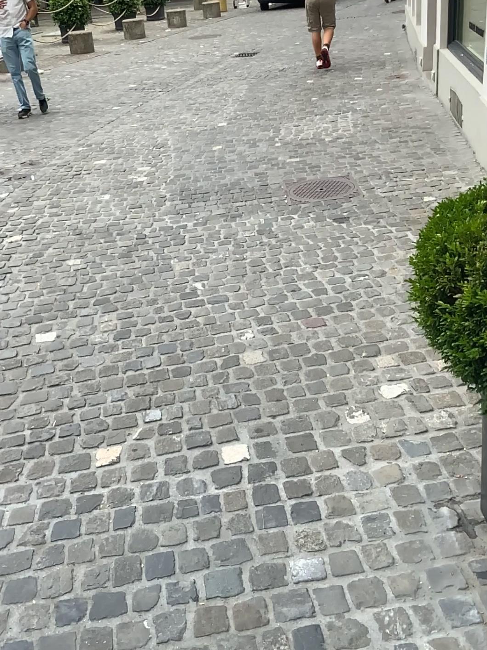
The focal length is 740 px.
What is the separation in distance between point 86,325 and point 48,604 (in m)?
1.75

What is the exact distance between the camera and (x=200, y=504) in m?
2.36

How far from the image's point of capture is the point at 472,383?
147cm

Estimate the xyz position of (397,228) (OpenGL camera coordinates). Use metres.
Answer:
(0.89, 0.56, -4.30)

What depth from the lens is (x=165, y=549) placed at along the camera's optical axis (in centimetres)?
220

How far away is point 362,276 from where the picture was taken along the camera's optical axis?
3.78 meters

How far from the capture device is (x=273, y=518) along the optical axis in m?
2.28

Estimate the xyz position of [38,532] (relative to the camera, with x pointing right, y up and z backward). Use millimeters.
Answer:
(-637, -641, -2324)

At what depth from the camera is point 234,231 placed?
4568mm

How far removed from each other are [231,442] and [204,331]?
889 millimetres

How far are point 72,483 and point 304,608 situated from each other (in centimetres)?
94

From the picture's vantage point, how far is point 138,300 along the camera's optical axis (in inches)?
150

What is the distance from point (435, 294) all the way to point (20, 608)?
4.62 feet

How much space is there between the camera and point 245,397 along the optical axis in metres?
2.89

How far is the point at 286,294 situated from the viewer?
369cm

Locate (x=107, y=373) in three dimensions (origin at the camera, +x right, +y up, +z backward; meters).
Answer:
(-0.58, -0.21, -3.17)

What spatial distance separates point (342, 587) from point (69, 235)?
3424 mm
